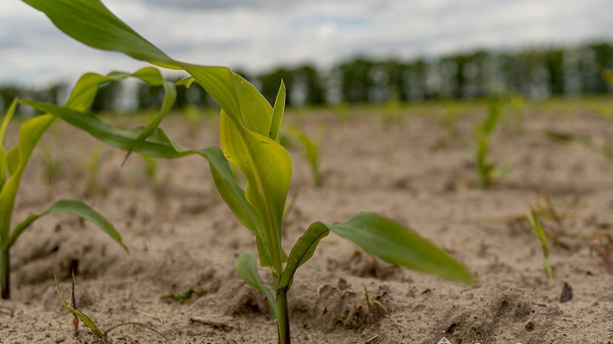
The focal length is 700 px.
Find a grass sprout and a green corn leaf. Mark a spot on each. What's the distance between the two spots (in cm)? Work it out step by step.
Grass sprout: pixel (93, 325), depth ≈ 33.6 cm
Green corn leaf: pixel (164, 151), depth ≈ 35.0 cm
Offset across the image ≈ 9.0 cm
Depth offset = 35.0 - 33.6 = 1.4 cm
Straight-line distance = sqrt(offset across the image^2 + depth offset^2) = sqrt(9.0^2 + 1.4^2) = 9.1 cm
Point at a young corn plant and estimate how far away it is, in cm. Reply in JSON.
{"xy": [236, 144], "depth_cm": 32.2}
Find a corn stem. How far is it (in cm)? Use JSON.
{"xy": [283, 323], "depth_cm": 33.0}
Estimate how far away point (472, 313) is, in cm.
35.7
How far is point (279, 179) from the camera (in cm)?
31.7
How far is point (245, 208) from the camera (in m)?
0.332
